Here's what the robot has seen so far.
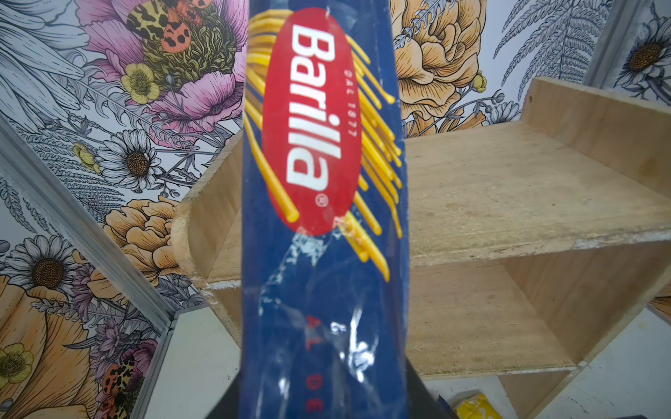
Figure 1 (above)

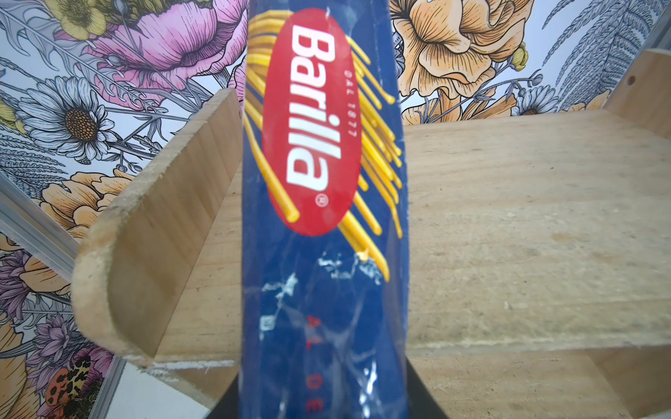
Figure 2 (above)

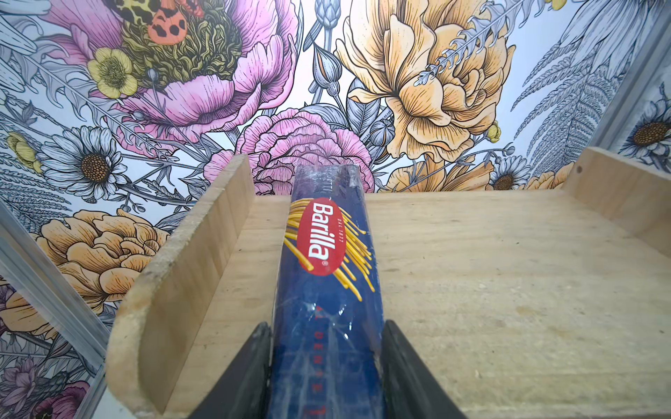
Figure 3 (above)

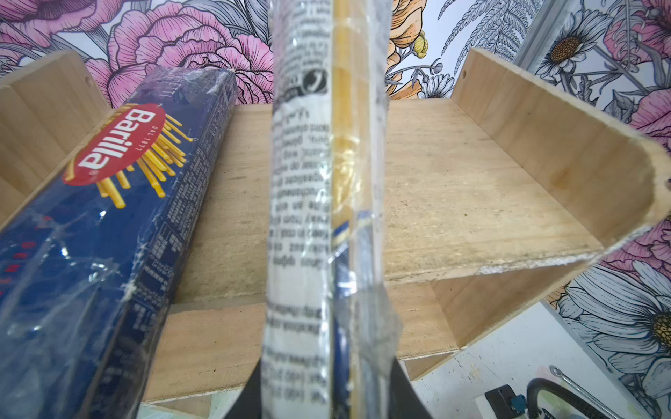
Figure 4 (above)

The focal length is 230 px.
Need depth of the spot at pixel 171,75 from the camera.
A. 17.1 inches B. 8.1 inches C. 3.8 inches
B
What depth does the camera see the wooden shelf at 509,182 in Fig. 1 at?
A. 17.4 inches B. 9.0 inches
B
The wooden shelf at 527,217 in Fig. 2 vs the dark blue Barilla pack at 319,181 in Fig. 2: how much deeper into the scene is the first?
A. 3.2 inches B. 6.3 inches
A
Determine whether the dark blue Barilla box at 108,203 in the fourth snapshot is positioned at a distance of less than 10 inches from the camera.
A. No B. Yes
B
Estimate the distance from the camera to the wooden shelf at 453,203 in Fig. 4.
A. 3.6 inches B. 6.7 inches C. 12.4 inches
B
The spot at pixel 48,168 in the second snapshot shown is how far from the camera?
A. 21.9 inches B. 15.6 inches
B
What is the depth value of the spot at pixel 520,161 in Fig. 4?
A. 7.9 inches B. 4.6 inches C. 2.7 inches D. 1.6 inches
A
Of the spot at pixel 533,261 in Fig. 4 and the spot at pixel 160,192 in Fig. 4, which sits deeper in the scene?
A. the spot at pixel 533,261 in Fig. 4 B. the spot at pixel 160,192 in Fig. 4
A
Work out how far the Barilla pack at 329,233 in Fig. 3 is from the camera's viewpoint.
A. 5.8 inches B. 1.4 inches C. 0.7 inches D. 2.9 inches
A
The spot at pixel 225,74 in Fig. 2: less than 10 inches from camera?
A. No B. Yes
A
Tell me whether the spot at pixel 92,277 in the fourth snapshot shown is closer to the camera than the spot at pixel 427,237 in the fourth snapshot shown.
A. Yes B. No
A
